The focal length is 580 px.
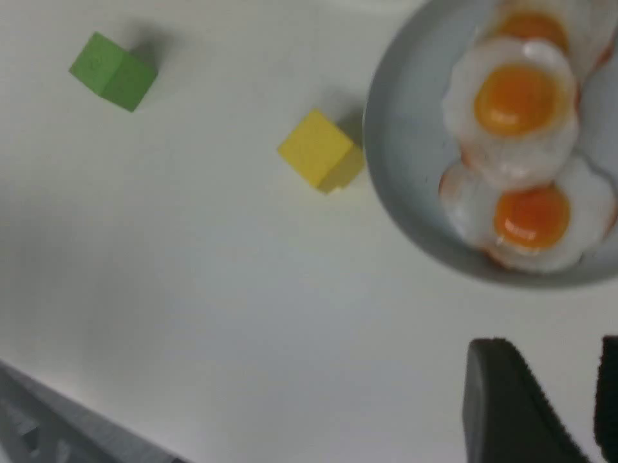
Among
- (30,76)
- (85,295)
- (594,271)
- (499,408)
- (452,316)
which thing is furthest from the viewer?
(30,76)

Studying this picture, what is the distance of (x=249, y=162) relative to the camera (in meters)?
0.38

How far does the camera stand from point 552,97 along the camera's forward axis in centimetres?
29.9

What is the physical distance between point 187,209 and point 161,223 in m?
0.02

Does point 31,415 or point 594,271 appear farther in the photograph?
point 31,415

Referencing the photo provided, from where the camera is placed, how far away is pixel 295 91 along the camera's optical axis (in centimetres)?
37.9

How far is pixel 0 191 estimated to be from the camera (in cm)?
46.3

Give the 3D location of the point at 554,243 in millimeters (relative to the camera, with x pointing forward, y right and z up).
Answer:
(299, 127, -6)

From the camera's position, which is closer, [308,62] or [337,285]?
[337,285]

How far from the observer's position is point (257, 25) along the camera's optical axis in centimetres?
39.7

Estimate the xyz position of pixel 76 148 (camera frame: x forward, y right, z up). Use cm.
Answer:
(44.0, -17.2, 6.2)

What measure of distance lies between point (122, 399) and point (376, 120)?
0.25 meters

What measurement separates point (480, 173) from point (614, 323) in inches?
4.01

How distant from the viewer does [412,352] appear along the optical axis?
329 millimetres

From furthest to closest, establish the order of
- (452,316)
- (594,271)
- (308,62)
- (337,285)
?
(308,62) > (337,285) > (452,316) > (594,271)

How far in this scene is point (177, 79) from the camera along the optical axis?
41.4 centimetres

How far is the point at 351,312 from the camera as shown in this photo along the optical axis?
1.133 feet

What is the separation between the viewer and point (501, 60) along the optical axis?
1.026ft

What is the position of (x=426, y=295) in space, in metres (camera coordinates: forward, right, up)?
(0.330, 0.067, -0.037)

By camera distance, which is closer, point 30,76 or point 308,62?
point 308,62

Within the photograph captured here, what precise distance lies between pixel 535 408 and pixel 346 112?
11.55 inches

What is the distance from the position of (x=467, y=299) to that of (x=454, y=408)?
0.06 meters

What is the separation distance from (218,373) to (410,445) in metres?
0.13
